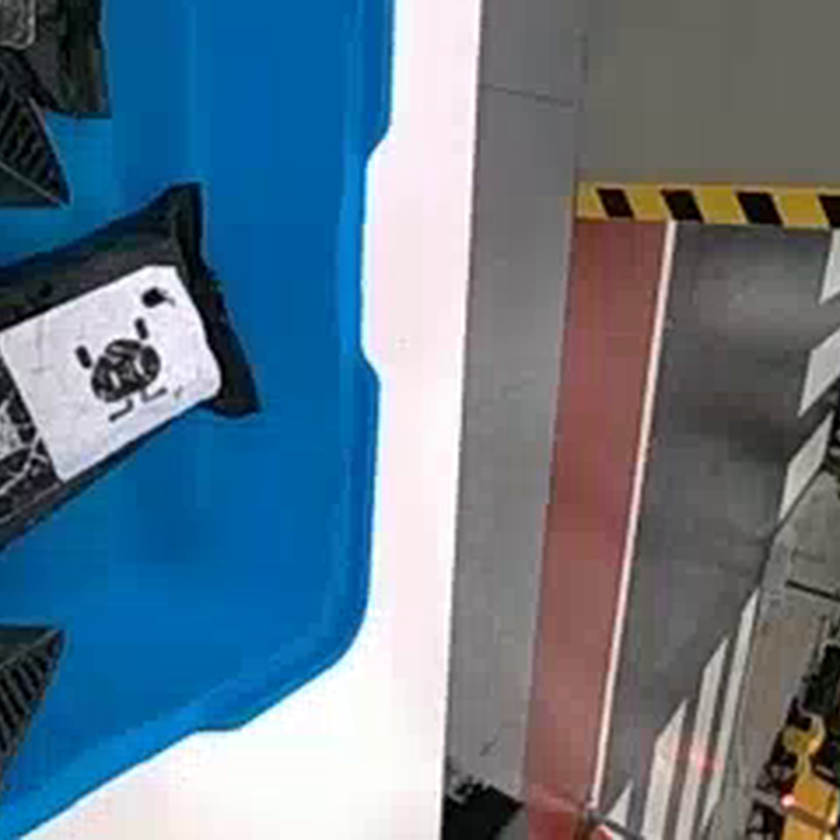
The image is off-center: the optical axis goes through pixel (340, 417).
> Suppose the camera sits at the origin with axes x right, y forward, z up. Where, in inches, is the black packet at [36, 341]?
(-3.6, 8.9, 0.9)
> so where's the white printed label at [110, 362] relative to the camera? x, y, z please, in inches, axes x right, y forward, z up.
(-2.9, 9.6, 0.7)
